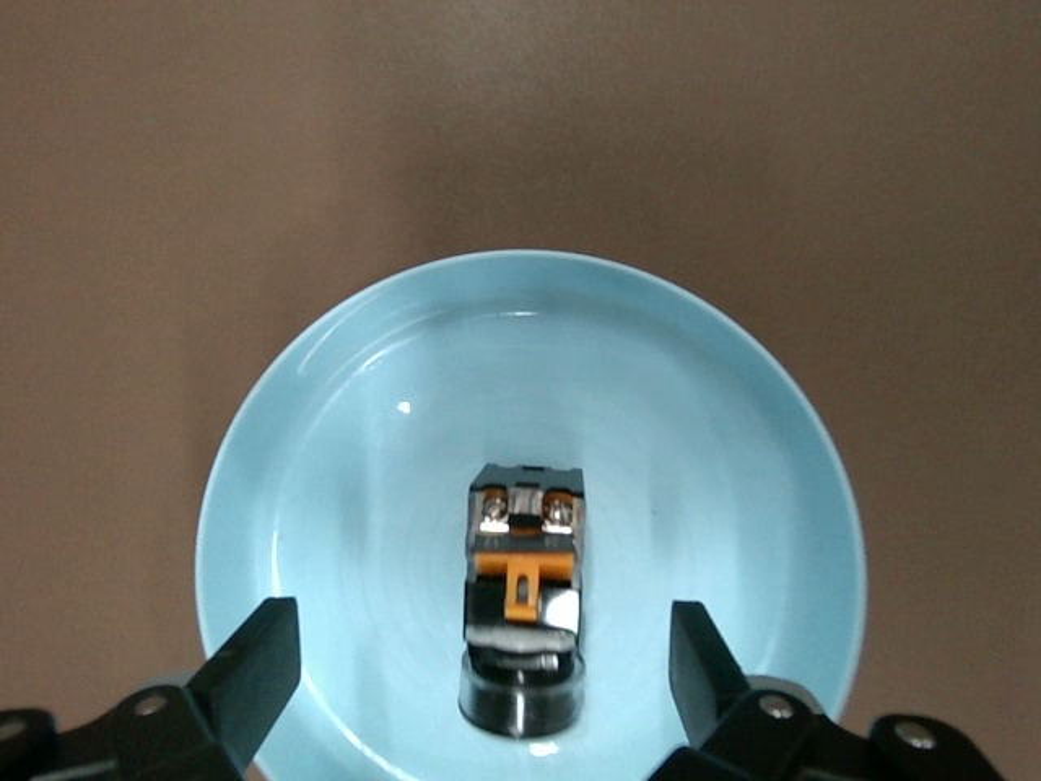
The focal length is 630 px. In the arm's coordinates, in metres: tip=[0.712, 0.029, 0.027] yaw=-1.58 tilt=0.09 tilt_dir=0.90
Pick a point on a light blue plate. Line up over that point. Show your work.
Light blue plate: at (555, 358)
Where the gripper would land: (486, 635)
Offset right in the image ≈ 0.019 m
Offset up in the image ≈ 0.072 m
Image right, in the arm's axes = (cos(yaw), sin(yaw)) = (cos(-1.58), sin(-1.58)) = (-0.009, -1.000)
Image up, in the arm's axes = (-sin(yaw), cos(yaw)) = (1.000, -0.009)
Move = offset right * image right + offset up * image up = 0.019 * (-0.009, -1.000) + 0.072 * (1.000, -0.009) = (0.072, -0.020) m
Goal = tip + move = (0.712, 0.029) + (0.072, -0.020) = (0.784, 0.009) m
Distance to move = sqrt(0.072^2 + (-0.020)^2) = 0.075 m
Lined up before the move (within 0.02 m)? 0.075 >= 0.02, so no
